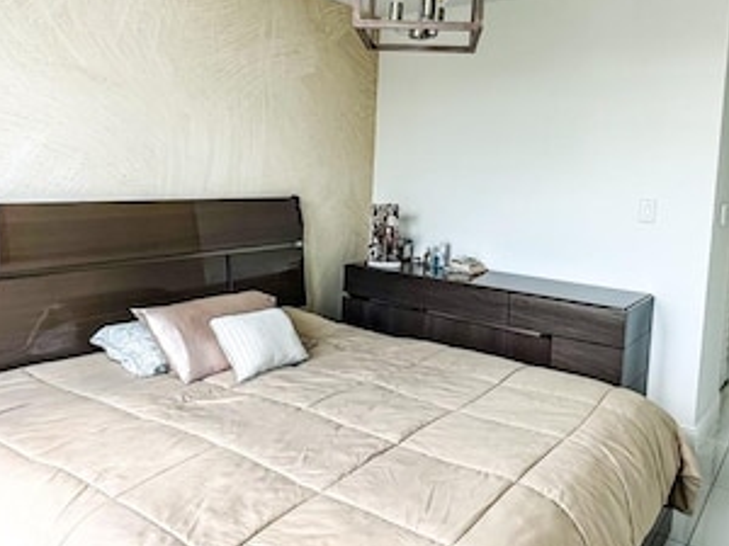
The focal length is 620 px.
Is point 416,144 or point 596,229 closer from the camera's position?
point 596,229

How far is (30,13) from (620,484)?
2.74 metres

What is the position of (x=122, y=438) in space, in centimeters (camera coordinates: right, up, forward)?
(-70, -46, 185)

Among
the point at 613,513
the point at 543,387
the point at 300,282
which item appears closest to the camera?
the point at 613,513

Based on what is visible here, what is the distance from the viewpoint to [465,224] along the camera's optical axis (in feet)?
13.3

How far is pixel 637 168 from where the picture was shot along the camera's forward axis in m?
3.35

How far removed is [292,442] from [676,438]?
1.44 meters

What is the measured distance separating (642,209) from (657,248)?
22 cm

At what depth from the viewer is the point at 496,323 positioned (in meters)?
3.43

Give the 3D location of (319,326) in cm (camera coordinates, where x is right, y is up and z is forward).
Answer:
(-23, -25, 318)

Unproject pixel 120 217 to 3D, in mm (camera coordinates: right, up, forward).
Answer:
(-1118, 271, 2834)

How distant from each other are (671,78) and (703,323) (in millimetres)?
1287

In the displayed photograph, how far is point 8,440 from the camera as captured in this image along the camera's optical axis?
1826 mm

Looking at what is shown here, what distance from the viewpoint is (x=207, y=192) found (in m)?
3.31

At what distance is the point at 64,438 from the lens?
6.01 ft

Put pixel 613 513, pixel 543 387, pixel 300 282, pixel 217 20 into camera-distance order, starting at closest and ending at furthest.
pixel 613 513
pixel 543 387
pixel 217 20
pixel 300 282

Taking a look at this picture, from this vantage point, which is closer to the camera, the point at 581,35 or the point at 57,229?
the point at 57,229

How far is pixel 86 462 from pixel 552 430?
1.36 metres

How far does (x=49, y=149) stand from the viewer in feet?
8.60

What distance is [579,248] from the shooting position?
142 inches

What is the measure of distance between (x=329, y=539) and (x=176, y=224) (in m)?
2.04

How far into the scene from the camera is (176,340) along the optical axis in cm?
247

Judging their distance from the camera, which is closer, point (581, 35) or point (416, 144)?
point (581, 35)
